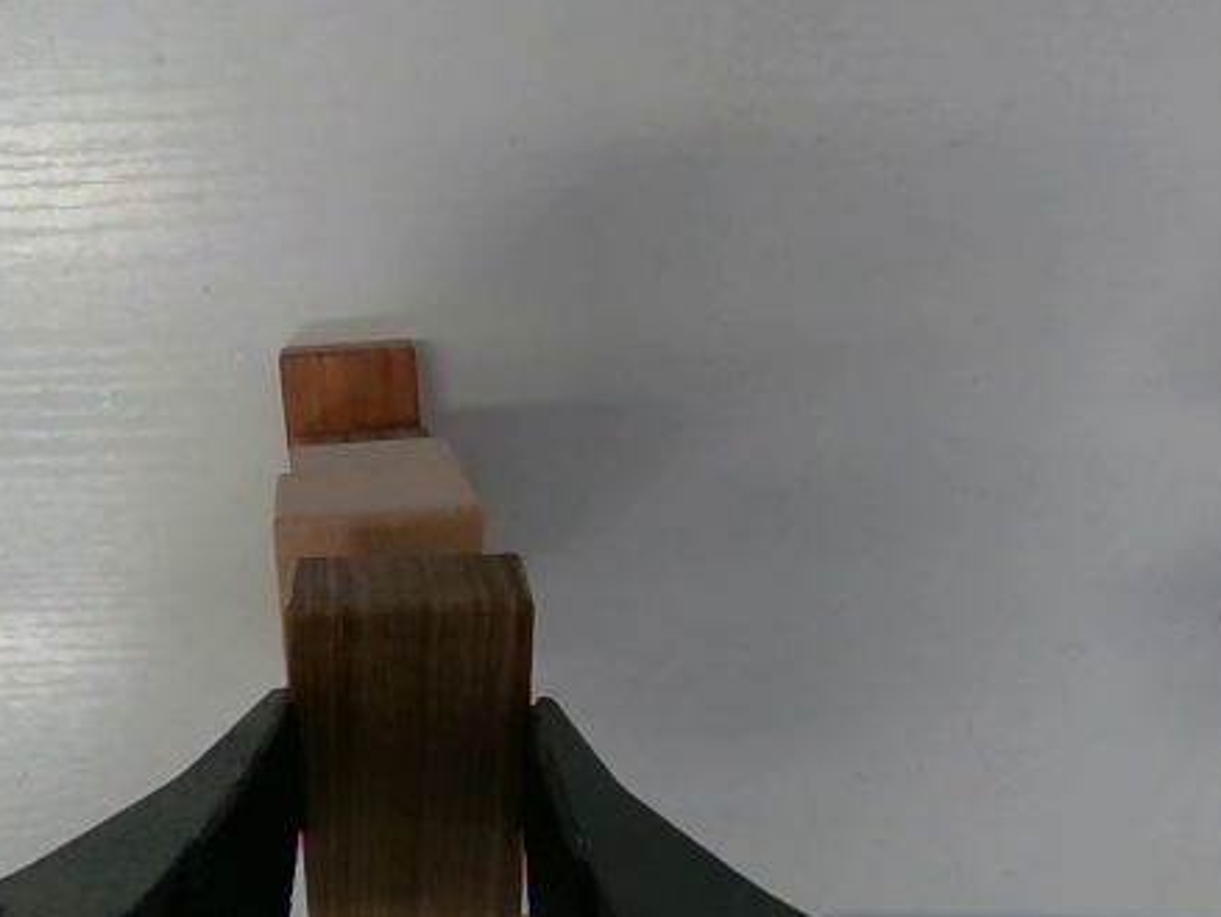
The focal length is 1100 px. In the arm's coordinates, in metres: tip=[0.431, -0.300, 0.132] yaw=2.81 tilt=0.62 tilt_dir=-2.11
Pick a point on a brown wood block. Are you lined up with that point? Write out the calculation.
Brown wood block: at (408, 648)
Going straight down, the gripper lands at: (412, 707)
Gap right in the picture ≈ -0.001 m
Gap up in the picture ≈ 0.012 m
Picture right, in the arm's axes = (cos(yaw), sin(yaw)) = (cos(2.81), sin(2.81)) = (-0.946, 0.326)
Picture up, in the arm's axes = (-sin(yaw), cos(yaw)) = (-0.326, -0.946)
Move = gap right × picture right + gap up × picture up = -0.001 × (-0.946, 0.326) + 0.012 × (-0.326, -0.946) = (-0.003, -0.012) m
New position = tip + move = (0.431, -0.300) + (-0.003, -0.012) = (0.428, -0.312) m
Distance to move = √((-0.003)² + (-0.012)²) = 0.012 m
Lined up (within 0.02 m)? 0.012 < 0.02, so yes
